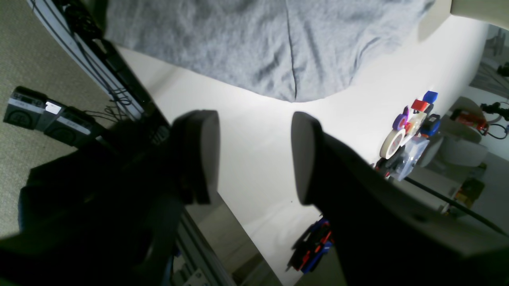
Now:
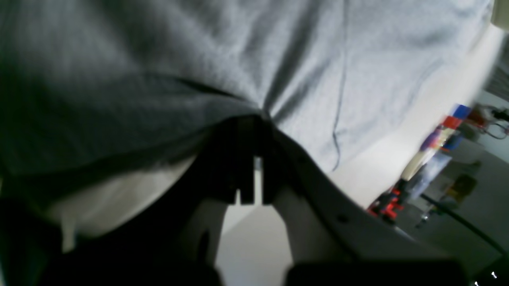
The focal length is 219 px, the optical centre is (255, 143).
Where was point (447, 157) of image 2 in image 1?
[426, 140]
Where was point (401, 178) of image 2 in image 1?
[381, 155]
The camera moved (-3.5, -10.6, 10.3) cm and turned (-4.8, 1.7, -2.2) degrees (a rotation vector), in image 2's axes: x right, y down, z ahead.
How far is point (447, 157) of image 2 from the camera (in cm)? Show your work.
Same point in image 1: (426, 140)
Lens distortion: small
Corrected for the turn = (426, 140) rotated by (4.8, -1.7, 2.2) degrees = (417, 128)
Disparity in x = 417 − 447 = -30 px
Pixels from centre = 417 − 255 = 162 px
Depth = (focal length × move right − pixels from centre × move ahead) ÷ disparity = (219 × (-3.5) − 162 × 10.3) ÷ (-30) = (-766.5 − 1668.6) ÷ (-30) = -2435.1 ÷ (-30) = 81.2 cm
